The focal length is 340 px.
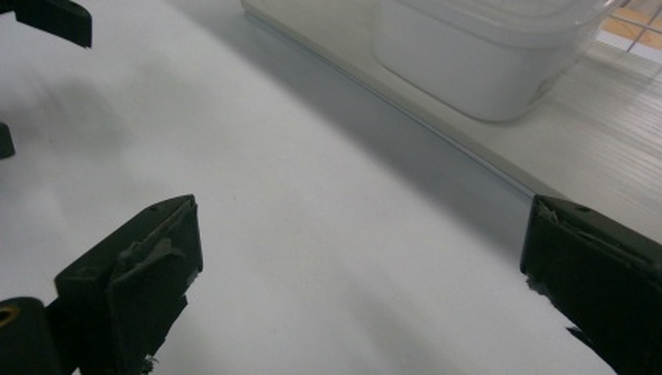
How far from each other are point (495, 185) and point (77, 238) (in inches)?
9.68

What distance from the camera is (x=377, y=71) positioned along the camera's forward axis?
24.4 centimetres

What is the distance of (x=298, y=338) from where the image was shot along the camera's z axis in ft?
0.52

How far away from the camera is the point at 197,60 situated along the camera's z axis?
0.949 ft

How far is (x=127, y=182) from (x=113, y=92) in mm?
98

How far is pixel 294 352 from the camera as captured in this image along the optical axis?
15.5 centimetres

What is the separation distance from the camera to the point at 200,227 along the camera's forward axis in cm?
19.5

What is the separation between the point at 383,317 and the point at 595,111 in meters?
0.19

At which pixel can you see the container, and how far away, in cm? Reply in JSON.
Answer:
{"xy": [484, 55], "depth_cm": 17.6}

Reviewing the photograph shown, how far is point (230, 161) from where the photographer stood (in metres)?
0.22

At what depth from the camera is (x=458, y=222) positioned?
0.624 ft

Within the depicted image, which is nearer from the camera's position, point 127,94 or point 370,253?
point 370,253

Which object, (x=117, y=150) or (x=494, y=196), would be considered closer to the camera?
(x=494, y=196)

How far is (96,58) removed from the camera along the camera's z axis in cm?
29.4

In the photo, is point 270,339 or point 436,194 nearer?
point 270,339

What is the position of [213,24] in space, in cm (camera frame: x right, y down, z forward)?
(-11.2, -15.5, 32.1)

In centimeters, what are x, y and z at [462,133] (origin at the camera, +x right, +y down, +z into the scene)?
(8.1, -3.3, 20.6)

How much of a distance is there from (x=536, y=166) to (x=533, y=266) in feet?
0.41
